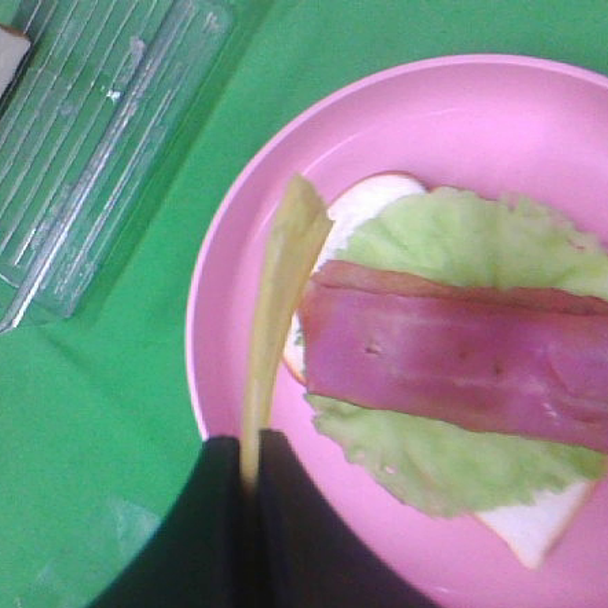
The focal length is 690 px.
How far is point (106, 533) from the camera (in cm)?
32.5
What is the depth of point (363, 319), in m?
0.26
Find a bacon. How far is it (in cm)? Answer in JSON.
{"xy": [537, 363], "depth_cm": 22.9}
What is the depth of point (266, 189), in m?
0.29
